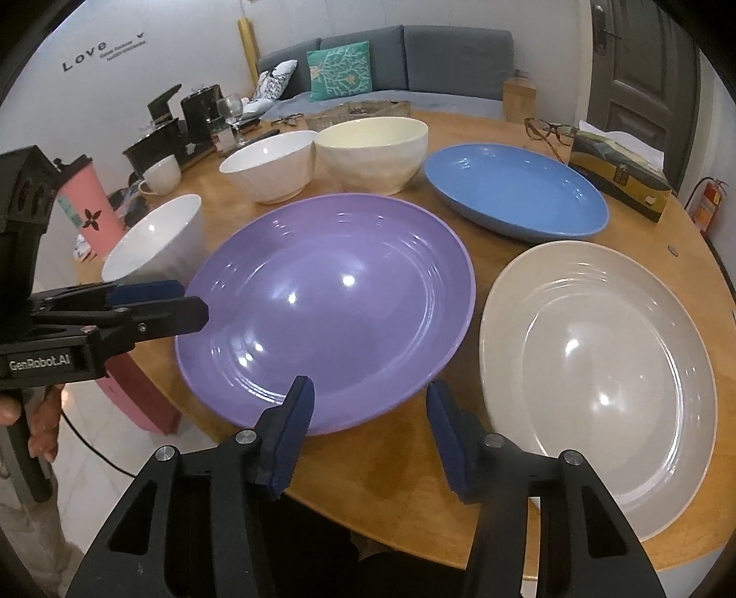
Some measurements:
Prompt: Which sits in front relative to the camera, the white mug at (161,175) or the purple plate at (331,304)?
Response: purple plate

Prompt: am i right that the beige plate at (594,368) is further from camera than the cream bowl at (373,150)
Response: no

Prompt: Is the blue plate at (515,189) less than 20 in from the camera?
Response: yes

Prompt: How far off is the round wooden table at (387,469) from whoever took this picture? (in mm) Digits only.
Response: 124

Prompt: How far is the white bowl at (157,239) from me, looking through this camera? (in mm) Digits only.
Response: 230

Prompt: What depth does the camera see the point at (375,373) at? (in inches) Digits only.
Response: 5.8

